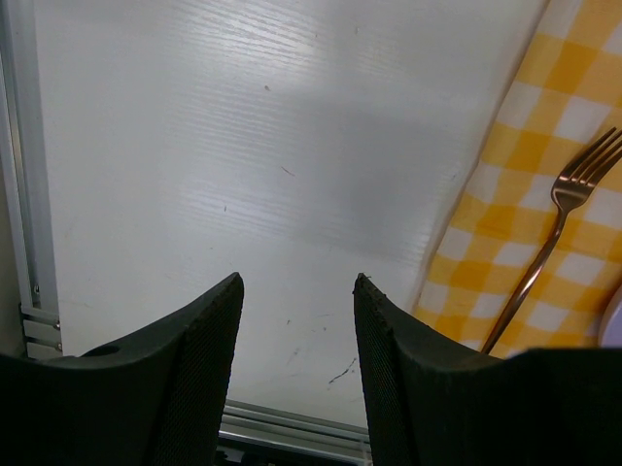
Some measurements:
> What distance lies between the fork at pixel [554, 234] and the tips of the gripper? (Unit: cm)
Close to 22.0 centimeters.
